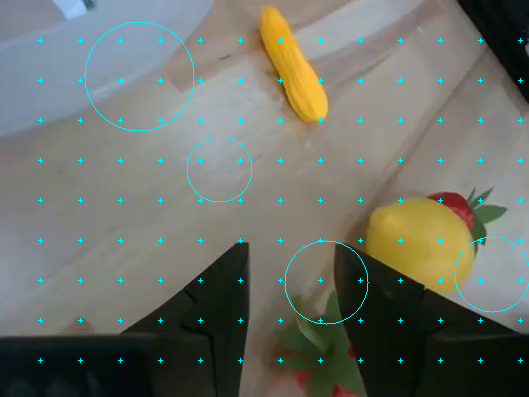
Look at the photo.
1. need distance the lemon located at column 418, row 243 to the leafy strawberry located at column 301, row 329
60mm.
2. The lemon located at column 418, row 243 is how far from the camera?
148mm.
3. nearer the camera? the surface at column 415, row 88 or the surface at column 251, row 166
The surface at column 251, row 166.
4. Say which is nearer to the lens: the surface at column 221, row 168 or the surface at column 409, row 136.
The surface at column 221, row 168.
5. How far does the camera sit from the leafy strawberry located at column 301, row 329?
143mm.
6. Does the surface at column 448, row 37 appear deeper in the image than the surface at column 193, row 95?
Yes.
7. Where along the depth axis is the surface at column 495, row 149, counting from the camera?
286mm.
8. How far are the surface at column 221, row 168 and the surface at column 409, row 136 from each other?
138mm.
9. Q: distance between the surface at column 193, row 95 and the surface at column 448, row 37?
260mm.
